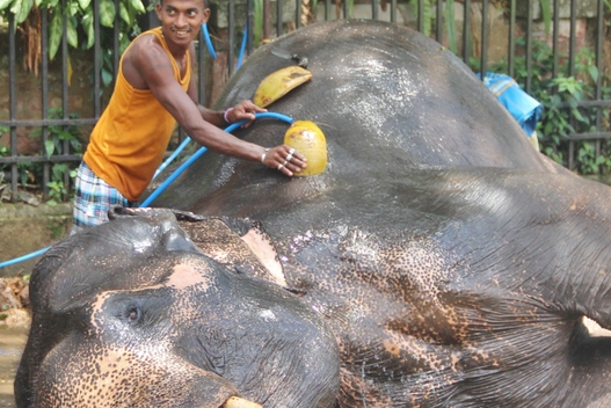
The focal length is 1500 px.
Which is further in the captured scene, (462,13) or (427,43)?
(462,13)

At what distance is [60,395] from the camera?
12.3 ft

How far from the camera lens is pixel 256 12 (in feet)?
28.9

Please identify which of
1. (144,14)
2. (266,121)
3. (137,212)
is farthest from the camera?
(144,14)

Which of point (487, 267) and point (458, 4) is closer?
point (487, 267)

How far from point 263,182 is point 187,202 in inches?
14.8

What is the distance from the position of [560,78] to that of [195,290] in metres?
5.62

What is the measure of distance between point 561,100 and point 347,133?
425 cm

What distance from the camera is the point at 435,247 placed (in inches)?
179

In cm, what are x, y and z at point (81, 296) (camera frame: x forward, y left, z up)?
(396, 59, -24)

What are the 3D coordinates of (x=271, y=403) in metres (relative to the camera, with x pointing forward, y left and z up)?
(3.88, 0.09, -0.52)

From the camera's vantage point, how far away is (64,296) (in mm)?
4012

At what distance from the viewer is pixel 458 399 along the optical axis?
15.1ft

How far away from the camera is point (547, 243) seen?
4601 mm

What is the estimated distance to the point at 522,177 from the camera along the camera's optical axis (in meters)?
4.74

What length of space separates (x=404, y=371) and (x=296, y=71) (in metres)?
1.41

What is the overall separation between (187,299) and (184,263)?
0.49 feet

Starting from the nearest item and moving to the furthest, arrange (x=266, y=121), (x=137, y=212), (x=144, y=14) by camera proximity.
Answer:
(x=137, y=212), (x=266, y=121), (x=144, y=14)

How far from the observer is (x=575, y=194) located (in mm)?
4698

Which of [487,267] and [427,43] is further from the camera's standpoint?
[427,43]

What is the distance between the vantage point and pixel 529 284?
4570 millimetres

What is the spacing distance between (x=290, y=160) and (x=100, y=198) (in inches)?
62.6

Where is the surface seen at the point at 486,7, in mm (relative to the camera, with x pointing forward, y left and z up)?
(8693, -1031, 1121)
